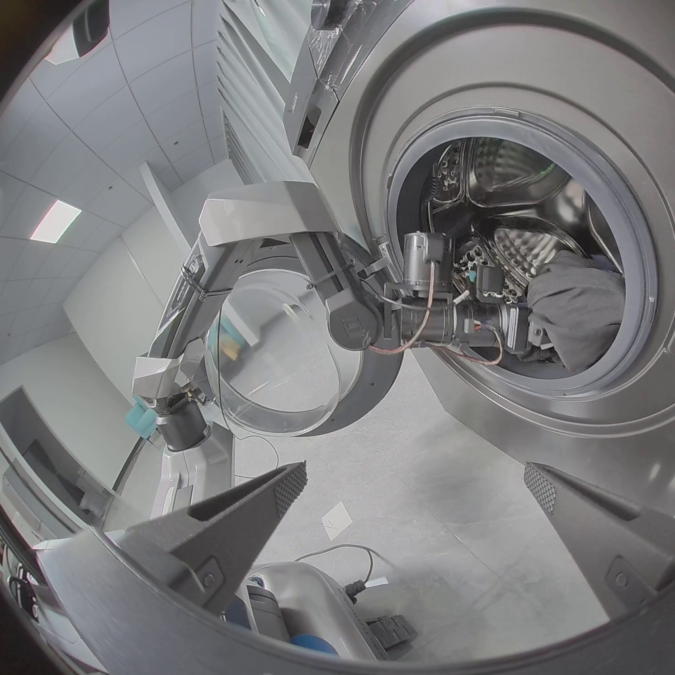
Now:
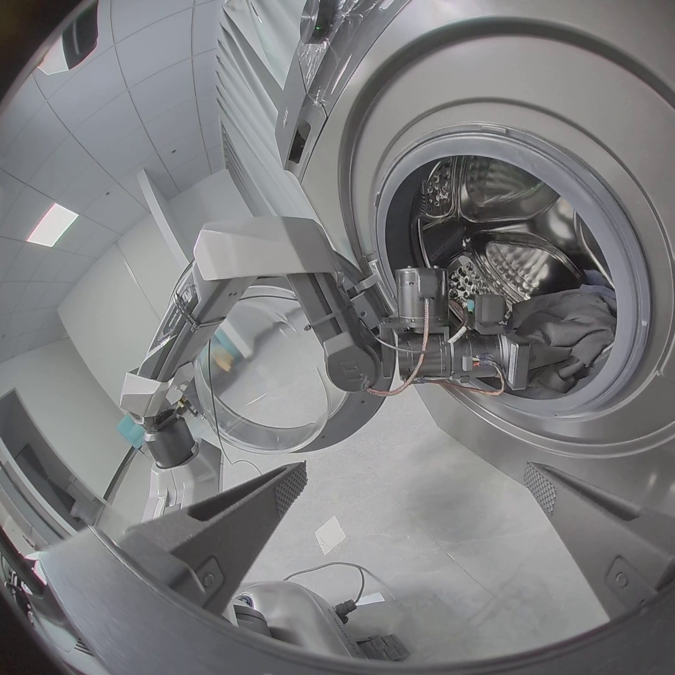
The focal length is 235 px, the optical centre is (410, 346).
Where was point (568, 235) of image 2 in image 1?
[576, 219]
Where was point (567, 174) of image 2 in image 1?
[576, 156]
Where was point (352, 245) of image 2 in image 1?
[362, 228]
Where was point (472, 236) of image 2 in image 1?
[480, 221]
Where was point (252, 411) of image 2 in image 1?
[261, 396]
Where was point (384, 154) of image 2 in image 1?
[396, 137]
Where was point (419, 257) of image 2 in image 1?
hidden
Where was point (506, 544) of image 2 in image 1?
[512, 526]
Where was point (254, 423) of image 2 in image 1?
[264, 408]
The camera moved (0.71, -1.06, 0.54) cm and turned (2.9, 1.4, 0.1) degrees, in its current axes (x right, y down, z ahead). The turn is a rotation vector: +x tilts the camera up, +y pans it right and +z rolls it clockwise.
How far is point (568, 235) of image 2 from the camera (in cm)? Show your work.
Match in image 1: (576, 219)
Lens distortion: too large to triangulate
Estimated depth: about 34.7 cm
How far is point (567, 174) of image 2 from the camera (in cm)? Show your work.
Match in image 1: (576, 156)
Lens distortion: too large to triangulate
Estimated depth: about 10.1 cm
